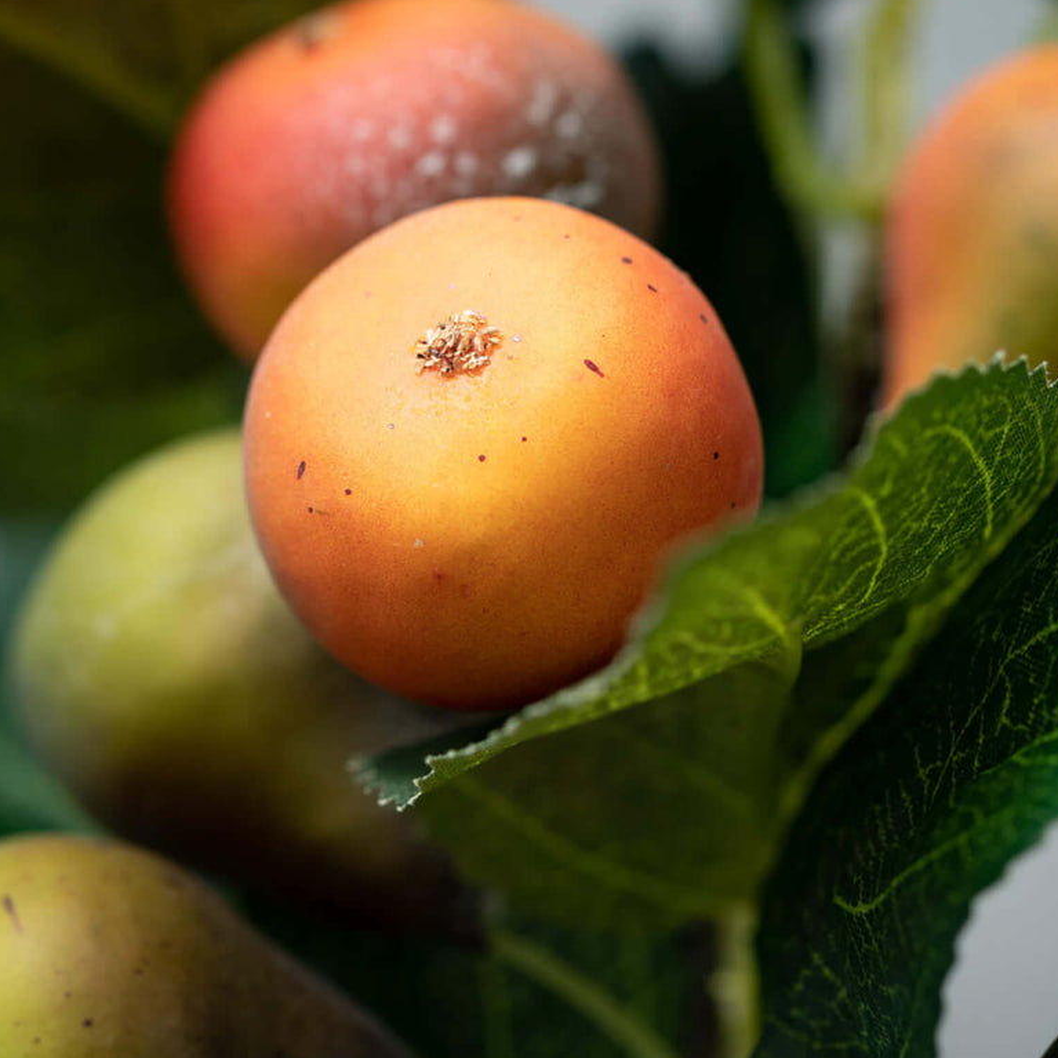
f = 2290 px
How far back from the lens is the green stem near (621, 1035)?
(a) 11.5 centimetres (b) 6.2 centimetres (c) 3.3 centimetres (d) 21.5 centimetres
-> (d) 21.5 centimetres
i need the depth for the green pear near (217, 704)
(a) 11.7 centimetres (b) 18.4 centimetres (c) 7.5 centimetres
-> (b) 18.4 centimetres
